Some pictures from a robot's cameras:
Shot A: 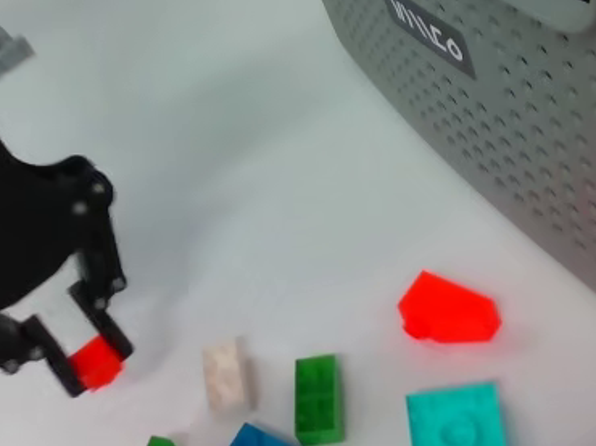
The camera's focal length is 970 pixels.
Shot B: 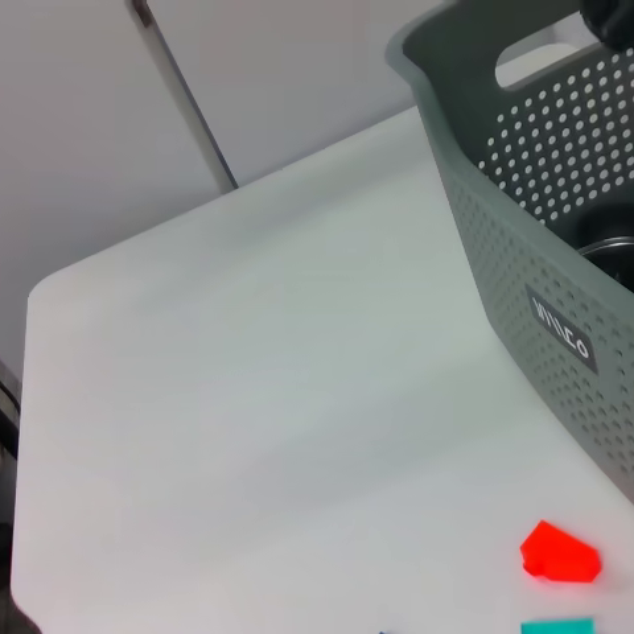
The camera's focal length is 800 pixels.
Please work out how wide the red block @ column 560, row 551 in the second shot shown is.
About 2.3 centimeters.
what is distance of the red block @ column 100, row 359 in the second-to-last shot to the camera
About 39.4 centimeters.
